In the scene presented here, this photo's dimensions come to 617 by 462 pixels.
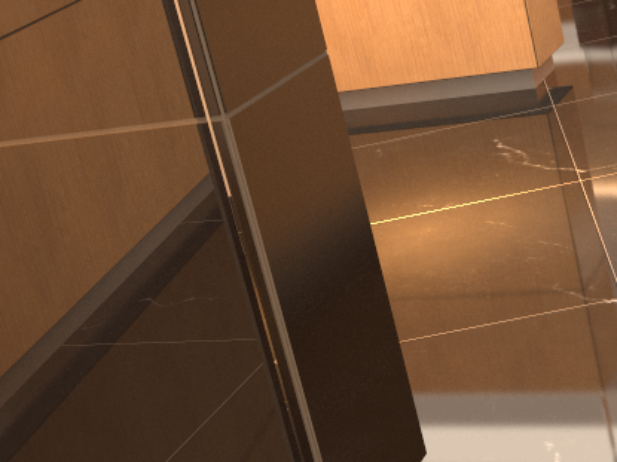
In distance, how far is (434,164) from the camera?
4.90 meters

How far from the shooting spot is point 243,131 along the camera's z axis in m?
2.22

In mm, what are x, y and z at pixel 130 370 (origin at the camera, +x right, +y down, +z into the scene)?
(-241, 189, 1824)

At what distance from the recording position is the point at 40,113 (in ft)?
5.54

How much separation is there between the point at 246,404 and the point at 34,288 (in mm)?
637

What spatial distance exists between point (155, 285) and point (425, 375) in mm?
1446

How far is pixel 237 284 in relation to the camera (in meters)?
2.21

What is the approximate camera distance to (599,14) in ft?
21.9

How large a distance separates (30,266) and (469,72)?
4204 millimetres

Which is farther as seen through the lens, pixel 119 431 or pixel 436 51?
pixel 436 51

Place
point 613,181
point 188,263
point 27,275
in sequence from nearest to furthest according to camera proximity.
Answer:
point 27,275, point 188,263, point 613,181

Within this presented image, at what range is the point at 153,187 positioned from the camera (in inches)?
77.2

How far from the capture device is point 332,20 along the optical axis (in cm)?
582

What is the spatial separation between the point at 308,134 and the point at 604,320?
1.21m

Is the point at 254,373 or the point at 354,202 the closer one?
the point at 254,373

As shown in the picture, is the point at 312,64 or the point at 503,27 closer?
the point at 312,64

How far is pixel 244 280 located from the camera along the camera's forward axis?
7.35 ft

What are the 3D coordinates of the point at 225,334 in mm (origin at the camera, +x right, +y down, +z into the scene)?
(-132, 165, 2136)

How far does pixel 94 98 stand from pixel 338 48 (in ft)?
13.5

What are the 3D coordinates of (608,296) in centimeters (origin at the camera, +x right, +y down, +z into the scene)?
(78, 17, 341)

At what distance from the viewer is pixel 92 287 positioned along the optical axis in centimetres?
176

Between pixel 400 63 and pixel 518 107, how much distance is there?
25.5 inches

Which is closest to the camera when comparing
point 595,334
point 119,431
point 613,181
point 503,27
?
point 119,431
